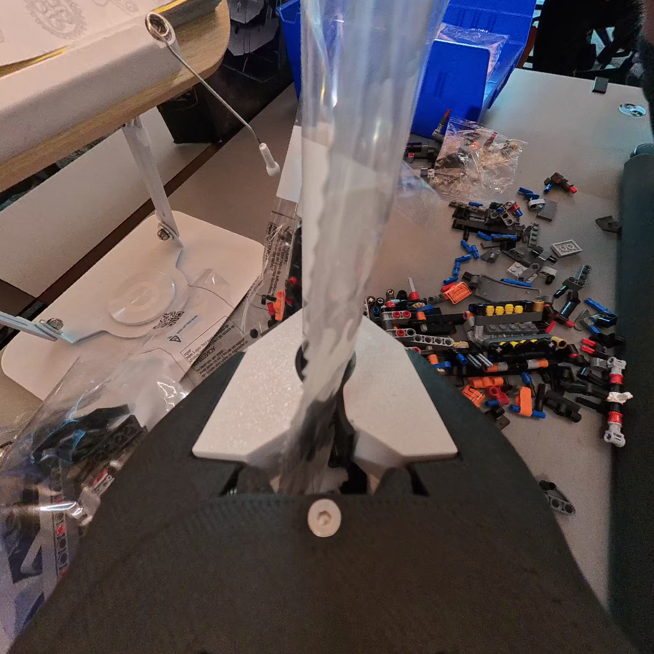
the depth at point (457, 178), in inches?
Its depth is about 13.0 in.

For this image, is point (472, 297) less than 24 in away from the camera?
yes

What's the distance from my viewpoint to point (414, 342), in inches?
It's roughly 8.6 in from the lens.

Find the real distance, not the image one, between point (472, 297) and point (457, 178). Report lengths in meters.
My estimate is 0.162 m.

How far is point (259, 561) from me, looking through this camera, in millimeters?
Estimated at 44 mm.

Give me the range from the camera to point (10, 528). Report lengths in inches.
Roughly 7.2 in.

